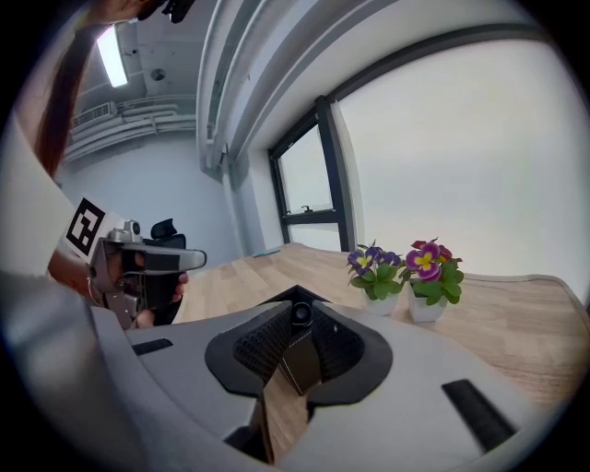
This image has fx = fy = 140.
Looking at this photo, what's the depth of the spot at <386, 220>?
~77.1 centimetres.

How far away does the spot at <304, 235> sit from the point where this was shot?
~144.5 centimetres.

If I'm looking through this camera, how far away is the spot at <293, 178>?
~138.6 centimetres.

What's the depth to the spot at <190, 211>?
~189.1 centimetres.

From where this photo was taken, how far away is the spot at <425, 206>?
~56.7 centimetres.

What's the depth to the spot at <382, 211>?
~78.0 centimetres.

